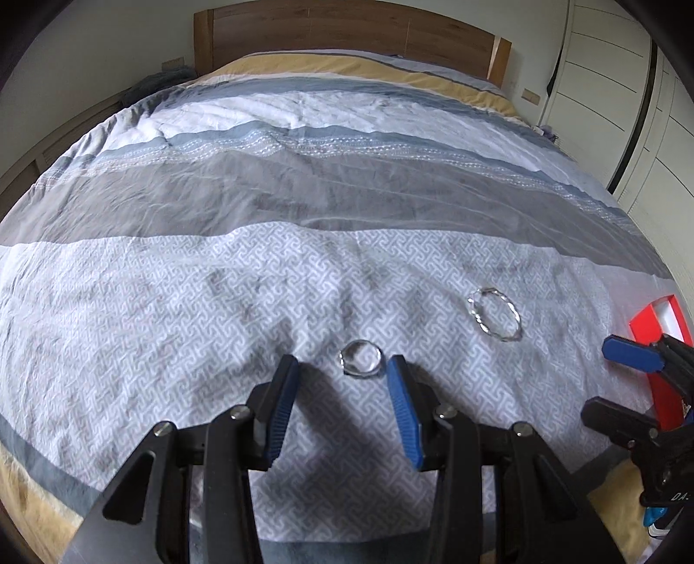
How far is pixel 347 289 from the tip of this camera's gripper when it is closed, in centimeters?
3.9

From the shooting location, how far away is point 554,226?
0.24 metres

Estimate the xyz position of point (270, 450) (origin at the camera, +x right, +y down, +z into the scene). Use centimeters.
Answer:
(-2.1, 4.6, 6.6)

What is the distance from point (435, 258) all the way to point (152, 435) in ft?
0.58

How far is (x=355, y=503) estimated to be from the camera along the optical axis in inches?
3.31

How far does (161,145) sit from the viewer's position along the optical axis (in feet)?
0.95

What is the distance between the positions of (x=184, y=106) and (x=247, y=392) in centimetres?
76.6

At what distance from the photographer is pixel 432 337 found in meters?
0.13

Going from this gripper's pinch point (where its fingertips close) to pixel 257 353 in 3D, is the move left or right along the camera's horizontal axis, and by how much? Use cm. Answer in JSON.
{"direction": "left", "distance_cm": 4.0}

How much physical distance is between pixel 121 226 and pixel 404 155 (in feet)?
1.03

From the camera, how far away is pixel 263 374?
0.370 ft

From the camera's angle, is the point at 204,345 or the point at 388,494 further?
the point at 204,345

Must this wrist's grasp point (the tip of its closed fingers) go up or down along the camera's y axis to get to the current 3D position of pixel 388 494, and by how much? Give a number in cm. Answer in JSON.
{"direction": "down", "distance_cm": 5.0}

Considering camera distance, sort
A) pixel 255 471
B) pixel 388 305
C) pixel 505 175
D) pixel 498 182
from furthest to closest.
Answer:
pixel 505 175
pixel 498 182
pixel 388 305
pixel 255 471

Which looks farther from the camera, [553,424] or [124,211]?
[124,211]

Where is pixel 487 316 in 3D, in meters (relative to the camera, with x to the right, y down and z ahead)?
(0.088, 0.015, 0.146)

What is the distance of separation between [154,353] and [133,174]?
277 millimetres

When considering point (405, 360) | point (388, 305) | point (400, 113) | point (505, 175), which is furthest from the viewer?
point (400, 113)

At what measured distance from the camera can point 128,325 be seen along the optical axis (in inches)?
4.61

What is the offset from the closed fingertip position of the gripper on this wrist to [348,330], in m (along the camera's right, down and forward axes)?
(0.003, -0.016, 0.000)

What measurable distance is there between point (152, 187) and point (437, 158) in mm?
343

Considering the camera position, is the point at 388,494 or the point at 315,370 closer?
the point at 388,494

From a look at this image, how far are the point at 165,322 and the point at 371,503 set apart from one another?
0.446 ft

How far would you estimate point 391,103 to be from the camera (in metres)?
0.51

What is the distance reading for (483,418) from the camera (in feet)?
0.36

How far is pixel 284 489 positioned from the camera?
0.277ft

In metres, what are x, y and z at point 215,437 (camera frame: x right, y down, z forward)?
(-0.037, 0.042, 0.062)
